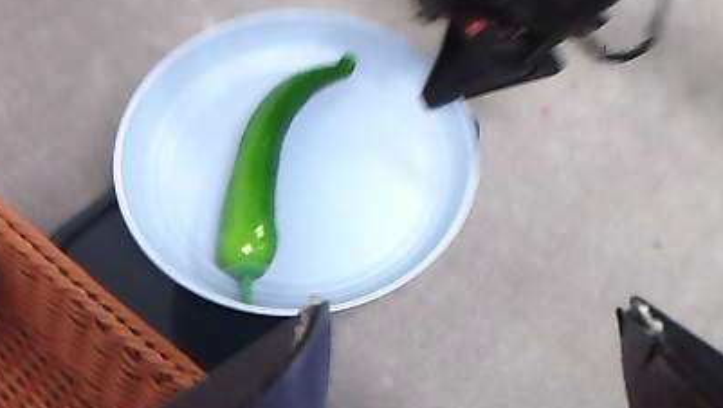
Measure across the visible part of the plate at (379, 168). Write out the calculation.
Actual span ≈ 21.9 cm
Edges: (114, 163), (476, 163)
Span in the image = 476 - 114 = 362 px
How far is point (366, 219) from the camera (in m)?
0.532
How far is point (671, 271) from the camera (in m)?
0.546
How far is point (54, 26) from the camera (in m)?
0.621
